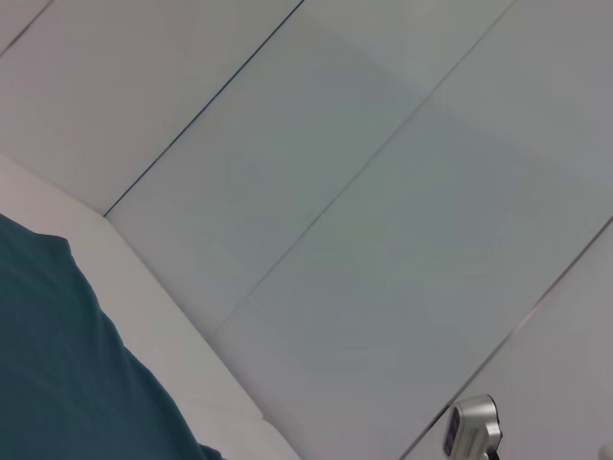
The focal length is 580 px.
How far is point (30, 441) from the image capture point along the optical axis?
40.7cm

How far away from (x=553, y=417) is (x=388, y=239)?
362 mm

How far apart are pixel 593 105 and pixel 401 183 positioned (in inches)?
12.46

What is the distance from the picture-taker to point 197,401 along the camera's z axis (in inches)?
29.29

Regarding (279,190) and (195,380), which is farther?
(279,190)

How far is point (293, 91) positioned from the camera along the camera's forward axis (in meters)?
1.159

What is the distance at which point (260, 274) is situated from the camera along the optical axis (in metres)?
1.057

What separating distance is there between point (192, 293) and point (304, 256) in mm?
230

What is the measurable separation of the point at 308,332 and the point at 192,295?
0.251 m

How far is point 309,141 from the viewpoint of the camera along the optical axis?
1110 mm

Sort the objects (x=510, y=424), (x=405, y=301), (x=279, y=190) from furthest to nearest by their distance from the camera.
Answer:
(x=279, y=190)
(x=405, y=301)
(x=510, y=424)

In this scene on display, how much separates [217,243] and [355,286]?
0.966 feet

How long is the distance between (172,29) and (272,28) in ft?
0.723

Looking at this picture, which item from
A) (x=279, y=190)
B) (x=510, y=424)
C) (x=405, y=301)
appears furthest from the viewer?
(x=279, y=190)

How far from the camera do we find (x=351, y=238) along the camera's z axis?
39.77 inches

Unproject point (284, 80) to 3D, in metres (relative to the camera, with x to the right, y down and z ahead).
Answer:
(-0.031, -0.310, 1.175)

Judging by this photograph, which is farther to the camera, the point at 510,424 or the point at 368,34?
the point at 368,34

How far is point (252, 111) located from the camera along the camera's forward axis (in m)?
1.182

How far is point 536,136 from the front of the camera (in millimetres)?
940

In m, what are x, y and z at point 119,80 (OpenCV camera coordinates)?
(-0.330, -0.280, 1.070)

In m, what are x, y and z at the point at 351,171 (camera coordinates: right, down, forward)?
(0.093, -0.114, 1.055)

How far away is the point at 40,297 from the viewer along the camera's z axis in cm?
62.1

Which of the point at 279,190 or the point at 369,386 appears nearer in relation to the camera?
the point at 369,386
